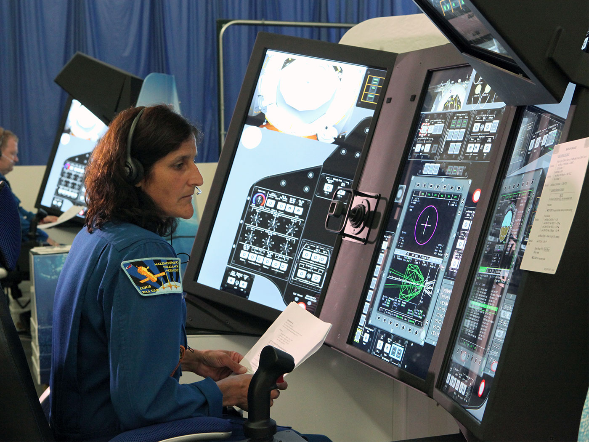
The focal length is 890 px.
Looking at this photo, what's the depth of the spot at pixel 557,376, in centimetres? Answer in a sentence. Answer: Measured from the camera, the spot at pixel 557,376 is 193.9 cm away.
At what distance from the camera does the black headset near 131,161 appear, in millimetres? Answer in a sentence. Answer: The estimated depth of the black headset near 131,161 from the camera is 2257 mm.
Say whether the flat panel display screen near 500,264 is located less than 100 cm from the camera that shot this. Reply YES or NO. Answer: NO
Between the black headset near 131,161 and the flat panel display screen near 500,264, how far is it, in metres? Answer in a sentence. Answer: The real-world distance between the flat panel display screen near 500,264 and the black headset near 131,161 is approximately 0.938 m.
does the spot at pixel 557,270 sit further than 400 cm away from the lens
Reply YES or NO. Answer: NO
